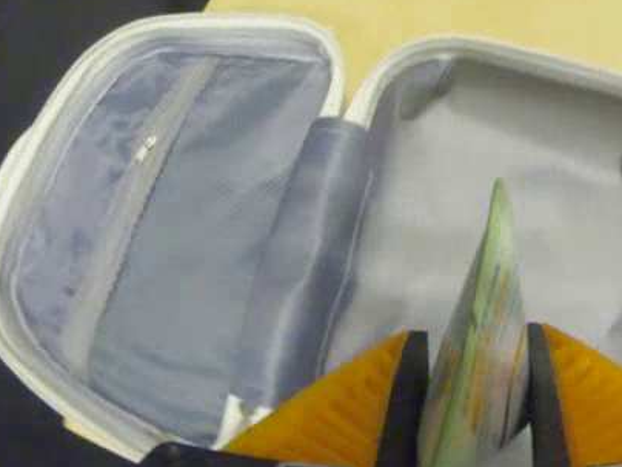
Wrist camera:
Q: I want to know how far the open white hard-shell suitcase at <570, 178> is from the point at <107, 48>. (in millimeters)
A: About 386 millimeters.
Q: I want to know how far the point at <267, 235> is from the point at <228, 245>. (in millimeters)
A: About 29 millimeters.
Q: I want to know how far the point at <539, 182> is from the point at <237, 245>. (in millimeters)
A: About 205 millimeters.
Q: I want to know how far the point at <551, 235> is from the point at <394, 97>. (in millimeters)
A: About 149 millimeters.
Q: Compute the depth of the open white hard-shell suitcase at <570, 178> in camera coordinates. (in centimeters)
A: It's 29.7 centimeters away.
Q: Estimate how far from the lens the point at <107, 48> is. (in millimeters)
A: Roughly 370 millimeters.
